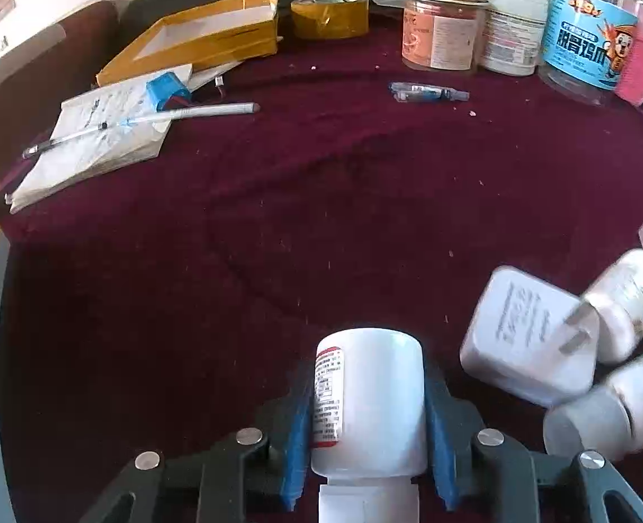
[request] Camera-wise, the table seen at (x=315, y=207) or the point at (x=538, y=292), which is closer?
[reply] point at (x=538, y=292)
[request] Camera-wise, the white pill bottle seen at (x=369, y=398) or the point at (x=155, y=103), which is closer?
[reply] white pill bottle seen at (x=369, y=398)
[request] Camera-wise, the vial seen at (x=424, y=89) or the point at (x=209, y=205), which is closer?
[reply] point at (x=209, y=205)
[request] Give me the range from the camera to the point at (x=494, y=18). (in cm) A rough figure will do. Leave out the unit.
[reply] 25
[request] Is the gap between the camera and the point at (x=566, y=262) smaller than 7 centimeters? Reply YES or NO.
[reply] NO.
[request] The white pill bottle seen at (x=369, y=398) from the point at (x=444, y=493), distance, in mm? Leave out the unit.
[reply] 33
